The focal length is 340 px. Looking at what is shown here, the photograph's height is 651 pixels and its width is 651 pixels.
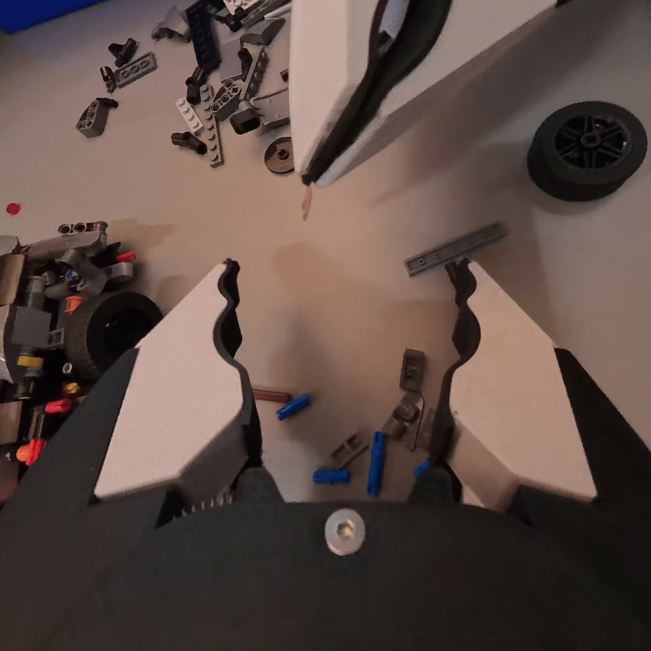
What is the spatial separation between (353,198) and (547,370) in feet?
0.425

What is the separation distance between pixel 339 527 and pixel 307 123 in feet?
0.256

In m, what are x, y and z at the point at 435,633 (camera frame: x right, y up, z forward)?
(0.013, -0.036, 0.043)

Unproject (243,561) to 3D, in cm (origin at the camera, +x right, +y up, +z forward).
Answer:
(-1.1, -3.1, 5.0)

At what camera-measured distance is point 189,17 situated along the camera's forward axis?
0.757ft

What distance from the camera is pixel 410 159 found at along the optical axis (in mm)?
168

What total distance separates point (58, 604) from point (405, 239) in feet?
0.511

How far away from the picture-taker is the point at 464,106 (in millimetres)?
164

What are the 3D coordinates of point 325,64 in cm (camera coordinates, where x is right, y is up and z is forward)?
(0.0, 5.3, 6.4)

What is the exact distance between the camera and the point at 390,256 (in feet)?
0.534

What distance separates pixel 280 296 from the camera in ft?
0.579

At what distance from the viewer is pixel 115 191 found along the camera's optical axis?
224 millimetres

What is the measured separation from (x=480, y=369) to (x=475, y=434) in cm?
1.9

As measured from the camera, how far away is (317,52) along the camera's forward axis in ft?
0.208

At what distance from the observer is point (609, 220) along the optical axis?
0.136 meters

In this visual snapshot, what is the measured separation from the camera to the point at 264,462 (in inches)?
6.44

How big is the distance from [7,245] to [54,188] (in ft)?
0.373

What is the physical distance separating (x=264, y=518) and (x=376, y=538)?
17mm

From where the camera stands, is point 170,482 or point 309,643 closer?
point 309,643
